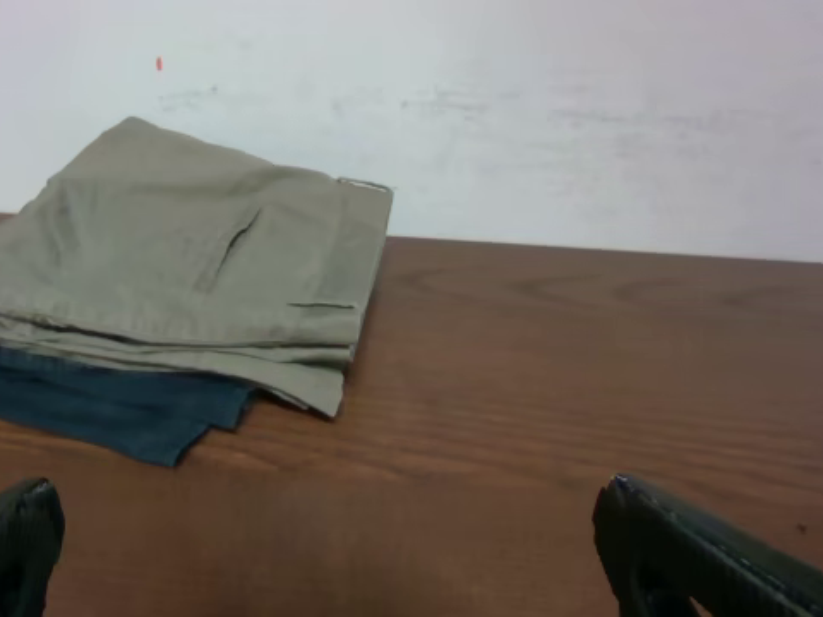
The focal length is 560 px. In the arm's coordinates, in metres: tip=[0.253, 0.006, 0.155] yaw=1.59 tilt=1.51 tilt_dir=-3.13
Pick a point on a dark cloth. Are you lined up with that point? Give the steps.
Dark cloth: at (139, 412)
Spot straight below the gripper: below the image
Offset right in the image ≈ -0.102 m
Offset up in the image ≈ 0.189 m
Image right, in the arm's axes = (cos(yaw), sin(yaw)) = (cos(1.59), sin(1.59)) = (-0.019, 1.000)
Image up, in the arm's axes = (-sin(yaw), cos(yaw)) = (-1.000, -0.019)
Move = offset right × image right + offset up × image up = -0.102 × (-0.019, 1.000) + 0.189 × (-1.000, -0.019) = (-0.187, -0.106) m
New position = tip + move = (0.253, 0.006) + (-0.187, -0.106) = (0.066, -0.100) m
Length of the move = √((-0.187)² + (-0.106)²) = 0.215 m
Lined up (within 0.02 m)? 0.215 ≥ 0.02, so no
